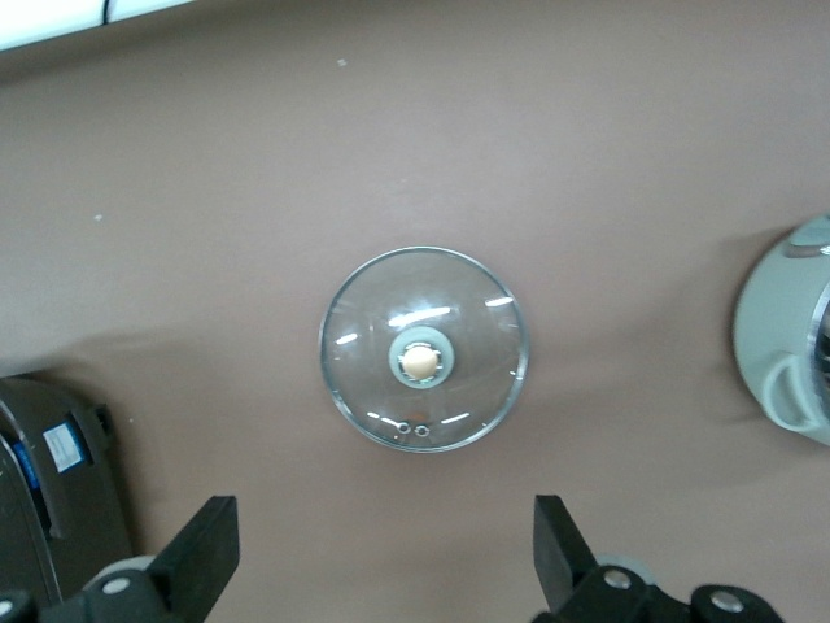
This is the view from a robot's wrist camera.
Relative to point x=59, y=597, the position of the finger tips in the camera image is higher.
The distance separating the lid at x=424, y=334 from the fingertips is 385 mm.
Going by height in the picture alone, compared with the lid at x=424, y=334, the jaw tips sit lower.
